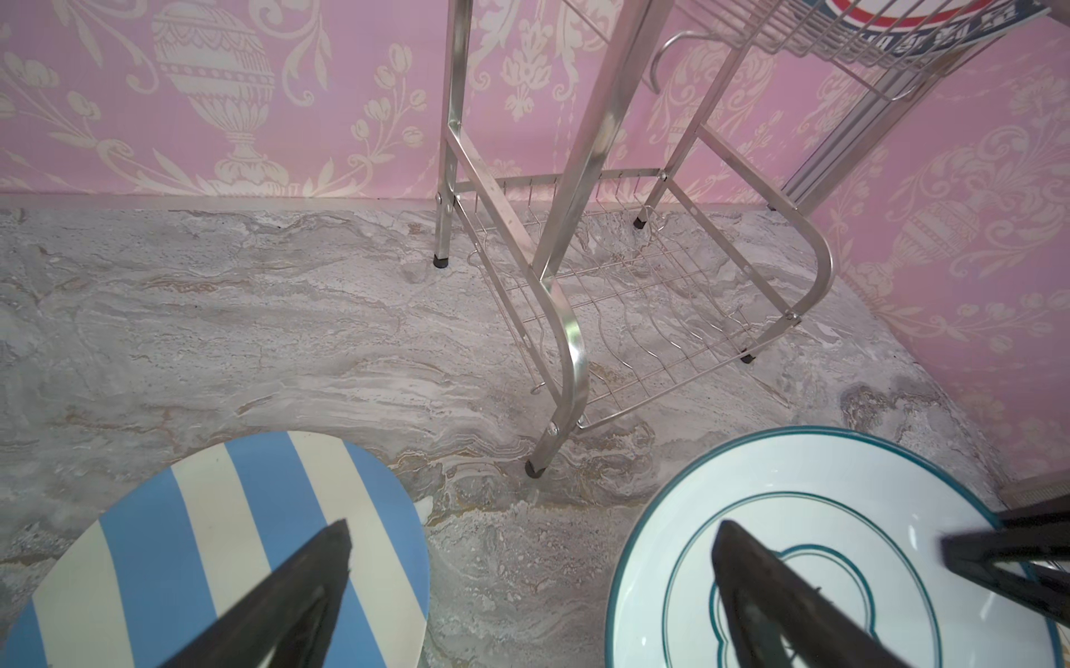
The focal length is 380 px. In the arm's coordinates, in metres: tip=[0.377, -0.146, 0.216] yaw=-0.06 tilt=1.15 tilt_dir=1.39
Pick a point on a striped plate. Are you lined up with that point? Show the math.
Striped plate: at (195, 536)
Going straight down, the gripper lands at: (443, 609)
Gap right in the picture ≈ -0.157 m
Gap up in the picture ≈ 0.033 m
Picture right, in the arm's axes = (cos(yaw), sin(yaw)) = (cos(-0.06), sin(-0.06)) = (0.998, -0.060)
Picture up, in the arm's axes = (-sin(yaw), cos(yaw)) = (0.060, 0.998)
Move = gap right × picture right + gap up × picture up = -0.157 × (0.998, -0.060) + 0.033 × (0.060, 0.998) = (-0.155, 0.042) m
Target = tip + move = (0.377, -0.146) + (-0.155, 0.042) = (0.222, -0.104) m
Distance to move = √((-0.155)² + 0.042²) = 0.161 m
Lined up (within 0.02 m)? 0.161 ≥ 0.02, so no
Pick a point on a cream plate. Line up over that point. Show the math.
Cream plate: at (837, 499)
Going straight down, the gripper lands at: (443, 609)
Gap right in the picture ≈ 0.174 m
Gap up in the picture ≈ 0.034 m
Picture right, in the arm's axes = (cos(yaw), sin(yaw)) = (cos(-0.06), sin(-0.06)) = (0.998, -0.060)
Picture up, in the arm's axes = (-sin(yaw), cos(yaw)) = (0.060, 0.998)
Move = gap right × picture right + gap up × picture up = 0.174 × (0.998, -0.060) + 0.034 × (0.060, 0.998) = (0.176, 0.023) m
Target = tip + move = (0.377, -0.146) + (0.176, 0.023) = (0.553, -0.123) m
Distance to move = √(0.176² + 0.023²) = 0.177 m
Lined up before the move (within 0.02 m)? 0.177 ≥ 0.02, so no
